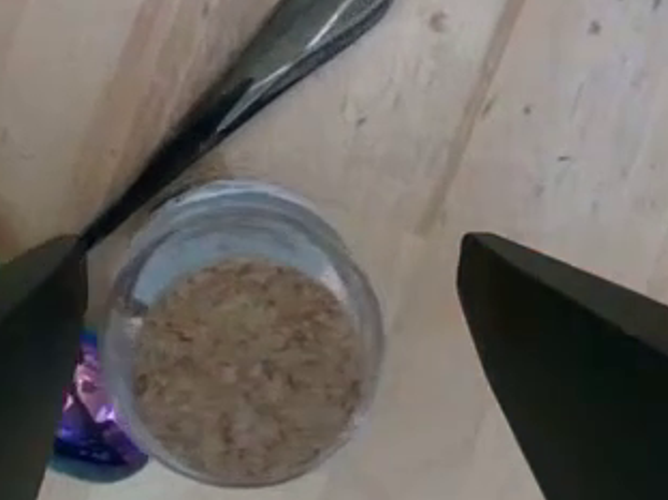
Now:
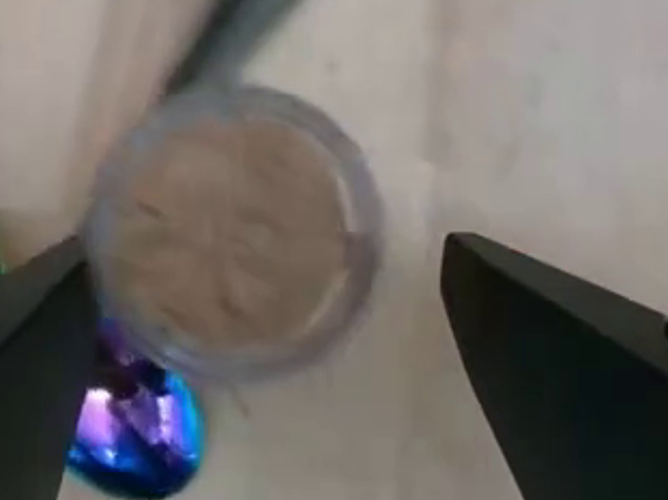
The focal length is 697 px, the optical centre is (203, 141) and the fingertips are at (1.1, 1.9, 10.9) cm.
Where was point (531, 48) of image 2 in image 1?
[547, 151]
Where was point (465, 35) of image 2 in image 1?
[491, 123]
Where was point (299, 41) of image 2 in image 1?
[333, 88]
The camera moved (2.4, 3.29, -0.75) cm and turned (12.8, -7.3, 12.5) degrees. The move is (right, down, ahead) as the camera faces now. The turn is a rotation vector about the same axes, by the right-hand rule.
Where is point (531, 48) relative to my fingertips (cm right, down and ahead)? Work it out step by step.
Same point in image 1: (547, 151)
Lens distortion: small
Without the rotation = (547, 151) rotated by (-12.8, 7.3, -12.5) degrees = (683, 222)
Shift in y = 222 - 48 = 174 px
Pixels from centre = 222 - 141 = 81 px
Depth = (focal length × move down - pixels from centre × move ahead) / shift = (697 × 3.29 - 81 × (-0.75)) / 174 = (2293.13 - (-60.75)) / 174 = 2353.88 / 174 = 13.5 cm
Right of the camera = (x - centre x) × depth / focal length = (531 - 203) × 13.5 / 697 = 6.4 cm
Down from the camera = (y - centre y) × depth / focal length = (48 - 141) × 13.5 / 697 = -1.8 cm
Offset = (right, down, depth) - fingertips = (6.4, -1.8, 13.5) - (1.1, 1.9, 10.9) = (5.3, -3.7, 2.6) cm
Between the fingers? no
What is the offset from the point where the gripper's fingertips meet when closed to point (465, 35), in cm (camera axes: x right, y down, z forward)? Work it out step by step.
Same point in image 1: (491, 123)
Lens distortion: small
Without the rotation = (491, 123) rotated by (-12.8, 7.3, -12.5) degrees = (610, 206)
Shift in y = 206 - 35 = 171 px
Pixels from centre = 206 - 141 = 65 px
Depth = (focal length × move down - pixels from centre × move ahead) / shift = (697 × 3.29 - 65 × (-0.75)) / 171 = (2293.13 - (-48.75)) / 171 = 2341.88 / 171 = 13.7 cm
Right of the camera = (x - centre x) × depth / focal length = (465 - 203) × 13.7 / 697 = 5.1 cm
Down from the camera = (y - centre y) × depth / focal length = (35 - 141) × 13.7 / 697 = -2.1 cm
Offset = (right, down, depth) - fingertips = (5.1, -2.1, 13.7) - (1.1, 1.9, 10.9) = (4.0, -4.0, 2.8) cm
Between the fingers? no
